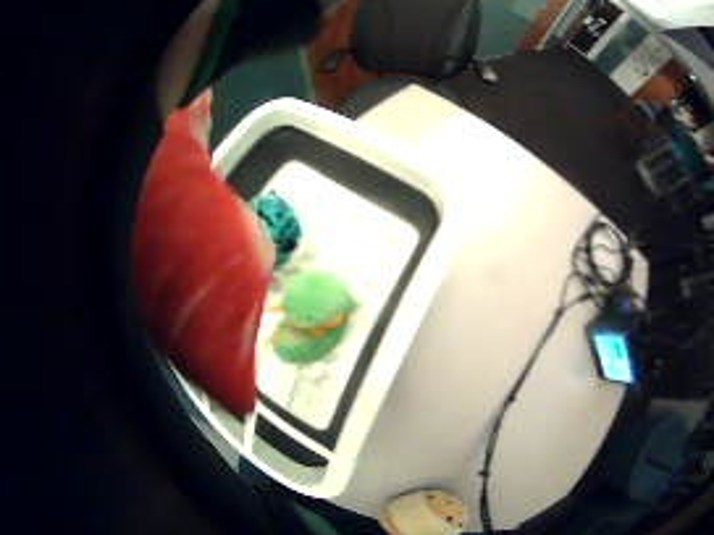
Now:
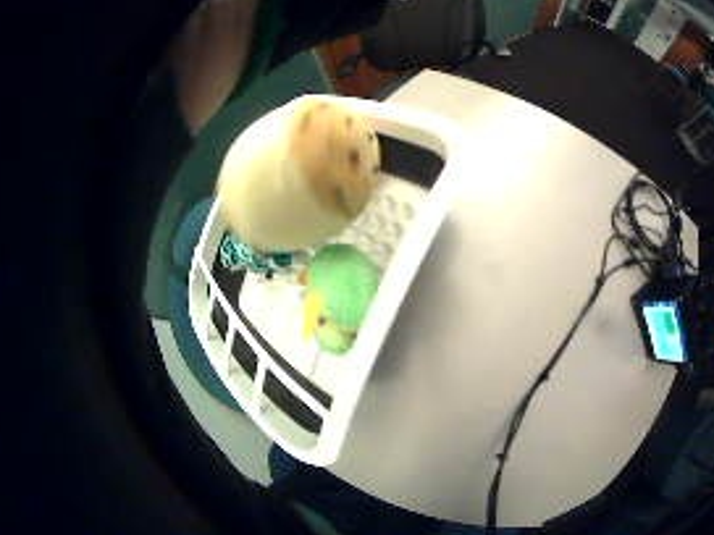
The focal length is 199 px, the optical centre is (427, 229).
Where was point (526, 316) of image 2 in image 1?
[494, 346]
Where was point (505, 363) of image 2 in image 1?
[476, 387]
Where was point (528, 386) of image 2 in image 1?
[498, 407]
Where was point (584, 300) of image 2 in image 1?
[543, 330]
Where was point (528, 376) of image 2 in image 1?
[497, 398]
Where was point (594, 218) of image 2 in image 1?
[556, 256]
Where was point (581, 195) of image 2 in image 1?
[546, 235]
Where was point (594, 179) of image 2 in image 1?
[558, 218]
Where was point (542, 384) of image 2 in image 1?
[510, 405]
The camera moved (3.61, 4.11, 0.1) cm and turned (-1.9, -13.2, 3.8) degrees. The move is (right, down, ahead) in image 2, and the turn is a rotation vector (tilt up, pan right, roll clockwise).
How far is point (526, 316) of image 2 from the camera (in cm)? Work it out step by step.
Same point in image 1: (494, 346)
Lens distortion: too large to triangulate
Estimated depth ≈ 22.8 cm
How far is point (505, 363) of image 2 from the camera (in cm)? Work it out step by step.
Same point in image 1: (476, 387)
Lens distortion: too large to triangulate
Estimated depth ≈ 20.8 cm
